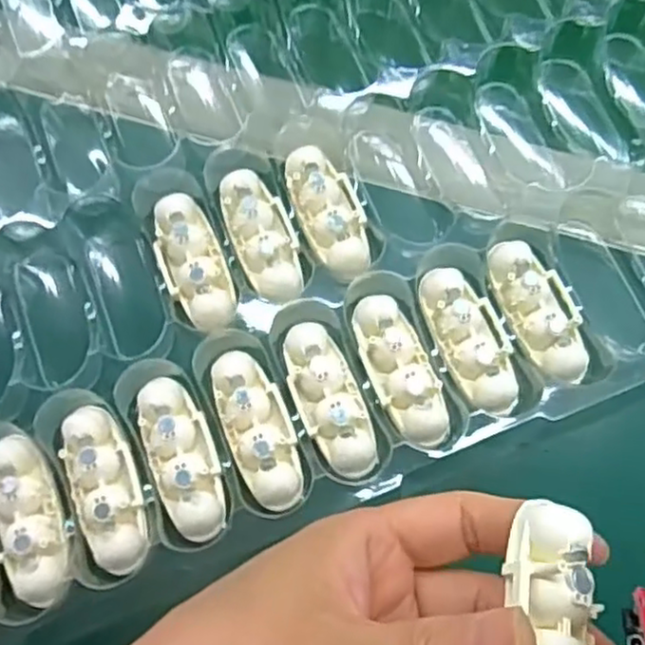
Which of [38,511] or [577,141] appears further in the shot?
[577,141]

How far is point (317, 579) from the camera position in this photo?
192 mm

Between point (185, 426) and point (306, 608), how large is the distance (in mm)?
106

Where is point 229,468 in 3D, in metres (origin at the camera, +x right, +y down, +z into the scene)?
(-0.036, 0.056, 0.266)

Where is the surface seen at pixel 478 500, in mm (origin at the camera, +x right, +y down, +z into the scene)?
(48, 55, 213)

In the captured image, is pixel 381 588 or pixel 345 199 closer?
pixel 381 588

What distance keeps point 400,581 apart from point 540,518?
5.0cm

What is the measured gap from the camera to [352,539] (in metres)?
0.205

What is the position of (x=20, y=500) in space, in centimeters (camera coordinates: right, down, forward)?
(-11.3, 6.6, 25.7)

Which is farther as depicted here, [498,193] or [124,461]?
[498,193]

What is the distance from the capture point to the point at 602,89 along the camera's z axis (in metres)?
0.321

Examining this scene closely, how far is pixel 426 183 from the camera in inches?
12.07

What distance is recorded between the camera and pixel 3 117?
1.048ft

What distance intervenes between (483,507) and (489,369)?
7.2 cm

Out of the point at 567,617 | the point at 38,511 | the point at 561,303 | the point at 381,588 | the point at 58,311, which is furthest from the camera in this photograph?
the point at 58,311

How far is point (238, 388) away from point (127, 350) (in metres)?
0.103

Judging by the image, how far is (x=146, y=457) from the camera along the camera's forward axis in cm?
26.9

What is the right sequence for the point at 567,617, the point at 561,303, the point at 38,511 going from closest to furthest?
the point at 567,617 < the point at 38,511 < the point at 561,303

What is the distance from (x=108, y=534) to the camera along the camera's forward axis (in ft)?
0.826

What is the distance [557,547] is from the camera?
17.5cm

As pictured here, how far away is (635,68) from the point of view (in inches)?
13.09

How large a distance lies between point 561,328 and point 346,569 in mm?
134

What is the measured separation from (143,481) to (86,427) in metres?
0.030
